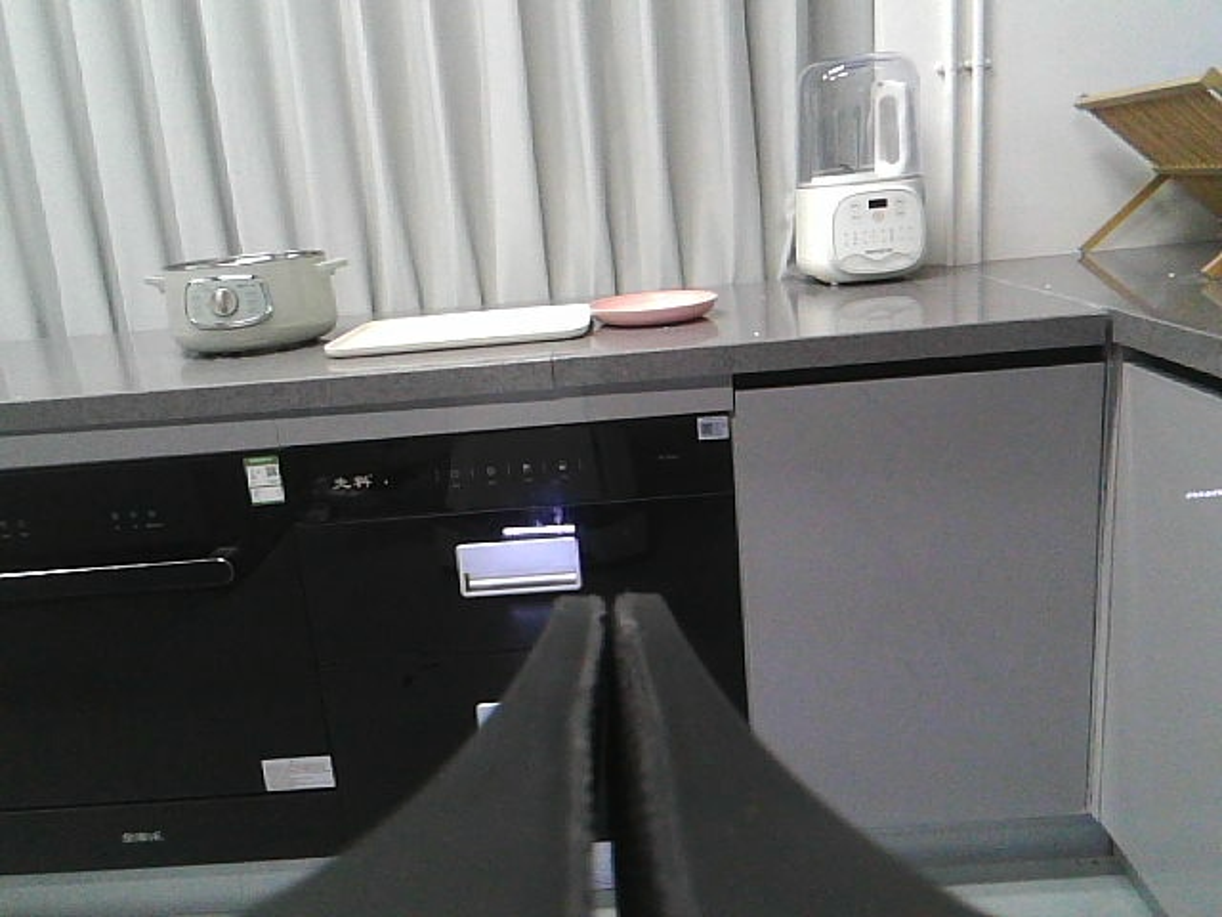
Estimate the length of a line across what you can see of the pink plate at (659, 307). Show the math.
True size ≈ 17.3 cm
Edge pixels: (593, 313), (712, 303)
Size in the image = √((712 - 593)² + (313 - 303)²) = 119 px
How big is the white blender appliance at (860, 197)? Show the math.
True size ≈ 35.7 cm
Edge pixels: (860, 56), (860, 279)
Size in the image = 279 - 56 = 223 px
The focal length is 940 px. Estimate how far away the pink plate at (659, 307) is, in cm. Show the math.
Depth = focal length · true size / size in the image = 940 · 17.3 / 119 = 136.7 cm
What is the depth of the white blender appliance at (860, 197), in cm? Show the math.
Depth = focal length · true size / size in the image = 940 · 35.7 / 223 = 150.5 cm
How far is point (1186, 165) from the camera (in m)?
1.559
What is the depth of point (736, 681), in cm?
131.4
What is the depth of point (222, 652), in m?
1.309
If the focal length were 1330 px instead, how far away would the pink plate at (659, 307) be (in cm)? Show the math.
Depth = focal length · true size / size in the image = 1330 · 17.3 / 119 = 193.4 cm
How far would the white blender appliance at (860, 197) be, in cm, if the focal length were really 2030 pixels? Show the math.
Depth = focal length · true size / size in the image = 2030 · 35.7 / 223 = 325.0 cm
